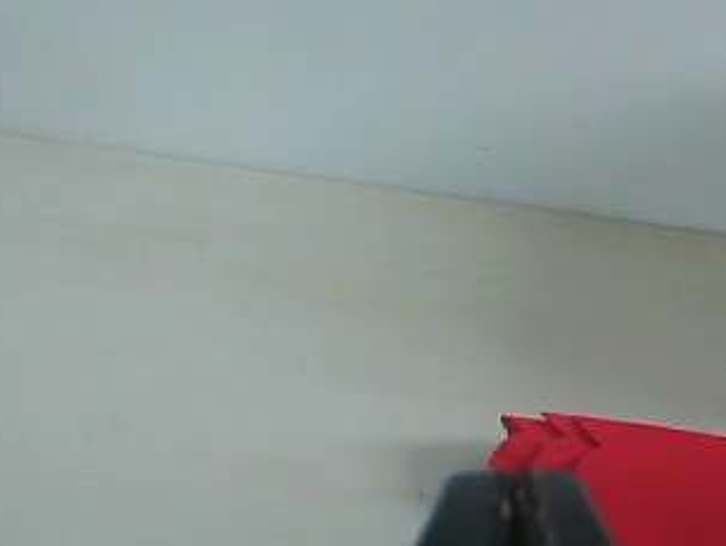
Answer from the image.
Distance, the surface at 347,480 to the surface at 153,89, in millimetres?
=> 333 mm.
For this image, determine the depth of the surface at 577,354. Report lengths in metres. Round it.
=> 0.55 m.
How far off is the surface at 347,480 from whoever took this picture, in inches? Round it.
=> 18 in.
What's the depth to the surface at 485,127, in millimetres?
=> 681 mm.
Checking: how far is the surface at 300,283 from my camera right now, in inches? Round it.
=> 24 in.
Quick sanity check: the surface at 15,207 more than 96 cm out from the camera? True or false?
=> False.
